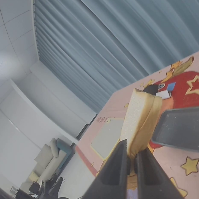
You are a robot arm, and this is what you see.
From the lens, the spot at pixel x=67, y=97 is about 4.0m away.
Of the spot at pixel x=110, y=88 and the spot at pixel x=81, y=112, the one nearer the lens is the spot at pixel x=110, y=88.
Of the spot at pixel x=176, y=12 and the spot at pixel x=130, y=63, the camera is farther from the spot at pixel x=130, y=63.
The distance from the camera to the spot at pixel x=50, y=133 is 3.7m.
